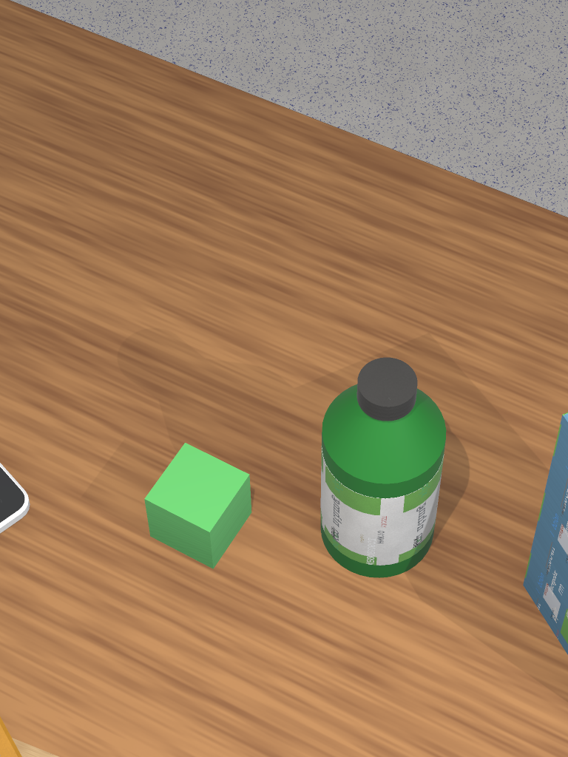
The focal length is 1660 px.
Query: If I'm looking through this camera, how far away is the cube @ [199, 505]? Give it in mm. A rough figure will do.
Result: It's roughly 914 mm from the lens.
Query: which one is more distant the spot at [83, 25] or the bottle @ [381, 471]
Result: The spot at [83, 25] is more distant.
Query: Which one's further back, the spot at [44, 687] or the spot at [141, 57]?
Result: My answer is the spot at [141, 57].
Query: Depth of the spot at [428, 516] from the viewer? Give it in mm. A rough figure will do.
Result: Around 902 mm.
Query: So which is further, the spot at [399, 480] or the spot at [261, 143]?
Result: The spot at [261, 143] is more distant.
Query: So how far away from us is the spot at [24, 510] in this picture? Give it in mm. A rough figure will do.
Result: It's about 954 mm away.
